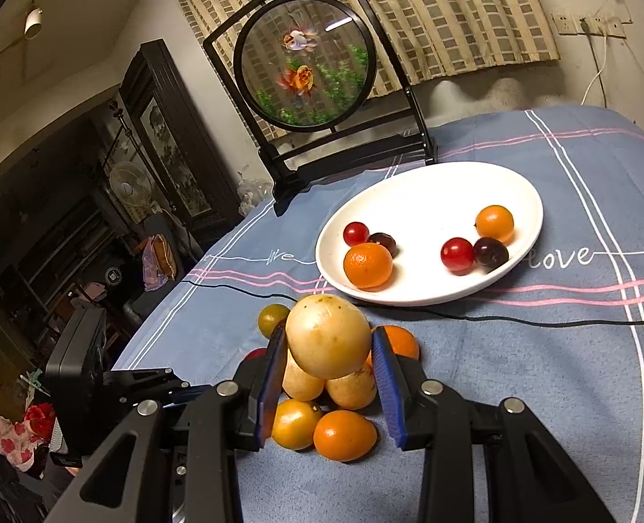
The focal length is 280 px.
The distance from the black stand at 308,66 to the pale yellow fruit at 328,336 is 52.5 cm.
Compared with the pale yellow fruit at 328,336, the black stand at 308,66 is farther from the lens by 33.7 cm.
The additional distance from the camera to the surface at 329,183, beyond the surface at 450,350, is 42.4 cm.
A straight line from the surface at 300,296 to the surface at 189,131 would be 156.3 cm long.
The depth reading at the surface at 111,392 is 16.0 cm.
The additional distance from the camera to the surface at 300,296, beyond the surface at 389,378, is 24.1 cm.
